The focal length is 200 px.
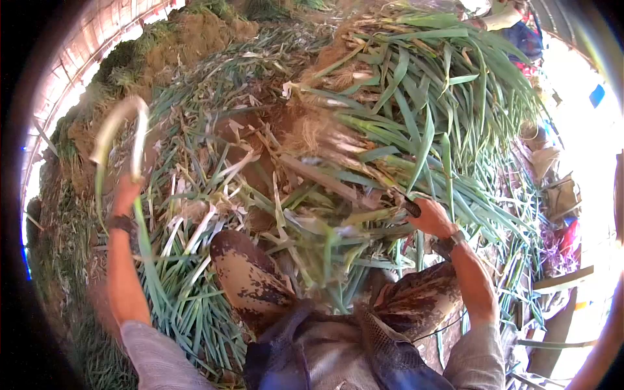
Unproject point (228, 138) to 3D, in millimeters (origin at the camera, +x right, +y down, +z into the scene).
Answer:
(-599, -369, 1090)

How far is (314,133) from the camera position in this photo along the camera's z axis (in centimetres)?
66.2

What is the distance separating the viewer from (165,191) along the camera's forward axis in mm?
923

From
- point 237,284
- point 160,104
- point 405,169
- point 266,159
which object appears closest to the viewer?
point 237,284

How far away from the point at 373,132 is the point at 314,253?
560 millimetres

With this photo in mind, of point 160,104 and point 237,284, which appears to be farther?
point 160,104

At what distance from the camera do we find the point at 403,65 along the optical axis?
48.3 centimetres

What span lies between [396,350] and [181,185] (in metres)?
1.106

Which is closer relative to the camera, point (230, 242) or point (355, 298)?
point (230, 242)

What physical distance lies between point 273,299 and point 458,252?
1.436 feet

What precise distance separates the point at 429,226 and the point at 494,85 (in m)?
0.587

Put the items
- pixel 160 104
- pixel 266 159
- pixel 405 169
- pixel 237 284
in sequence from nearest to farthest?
pixel 237 284, pixel 405 169, pixel 266 159, pixel 160 104

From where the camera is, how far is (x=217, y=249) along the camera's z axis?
0.393 meters

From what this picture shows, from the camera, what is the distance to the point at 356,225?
35.73 inches

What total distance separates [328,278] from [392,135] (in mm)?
625

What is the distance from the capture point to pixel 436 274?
1.403 ft

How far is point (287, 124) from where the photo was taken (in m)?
1.133

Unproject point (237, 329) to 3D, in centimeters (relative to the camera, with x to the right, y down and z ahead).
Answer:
(-40.1, 59.4, 69.7)

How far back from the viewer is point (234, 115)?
1.146 meters

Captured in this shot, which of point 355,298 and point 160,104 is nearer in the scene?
point 355,298

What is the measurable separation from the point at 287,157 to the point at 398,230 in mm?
473

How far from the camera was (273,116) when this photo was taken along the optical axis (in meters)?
1.154

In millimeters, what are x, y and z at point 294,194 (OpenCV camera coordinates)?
(-154, -19, 957)
